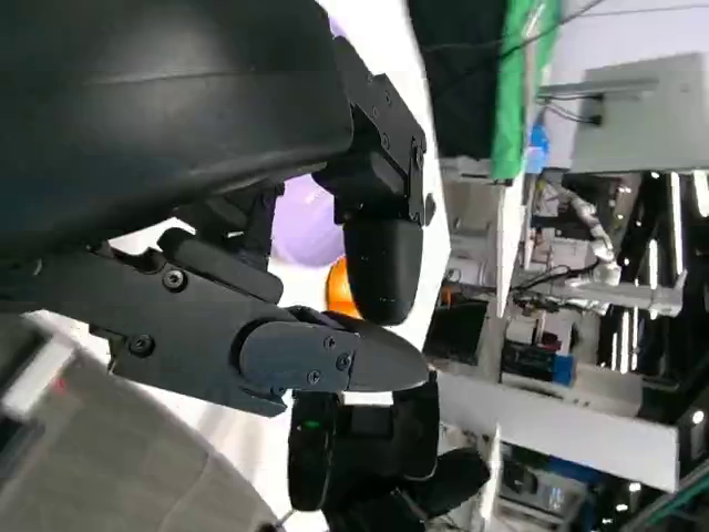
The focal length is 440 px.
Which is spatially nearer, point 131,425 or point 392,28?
point 392,28

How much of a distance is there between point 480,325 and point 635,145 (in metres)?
1.331

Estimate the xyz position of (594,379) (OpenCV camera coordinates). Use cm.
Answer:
(211.1, 101.4, 390.9)

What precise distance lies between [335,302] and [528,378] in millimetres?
4151

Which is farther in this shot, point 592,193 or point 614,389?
point 614,389

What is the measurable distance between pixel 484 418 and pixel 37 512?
218.8 centimetres

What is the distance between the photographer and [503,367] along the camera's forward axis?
425.2cm

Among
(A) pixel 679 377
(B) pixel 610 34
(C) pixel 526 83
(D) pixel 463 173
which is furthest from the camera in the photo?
(A) pixel 679 377

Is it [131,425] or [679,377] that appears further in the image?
[679,377]

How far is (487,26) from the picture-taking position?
2.650 feet

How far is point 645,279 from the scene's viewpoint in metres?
4.084

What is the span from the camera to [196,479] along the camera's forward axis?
4.285 feet

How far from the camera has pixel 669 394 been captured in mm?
3621

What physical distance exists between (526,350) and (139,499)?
380.8 cm

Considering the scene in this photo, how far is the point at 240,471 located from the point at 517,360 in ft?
13.984

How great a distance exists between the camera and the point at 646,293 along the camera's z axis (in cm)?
198.4

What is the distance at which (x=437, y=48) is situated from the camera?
874mm

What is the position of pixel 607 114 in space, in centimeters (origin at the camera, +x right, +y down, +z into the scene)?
(77.1, -48.0, 134.9)

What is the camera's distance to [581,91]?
1.389m

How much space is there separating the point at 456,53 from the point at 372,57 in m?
0.464

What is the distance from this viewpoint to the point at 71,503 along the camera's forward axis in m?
0.952

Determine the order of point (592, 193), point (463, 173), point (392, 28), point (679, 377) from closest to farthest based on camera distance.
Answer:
point (392, 28), point (463, 173), point (592, 193), point (679, 377)

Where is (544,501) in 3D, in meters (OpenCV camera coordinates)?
(1.496, 1.909, 3.511)
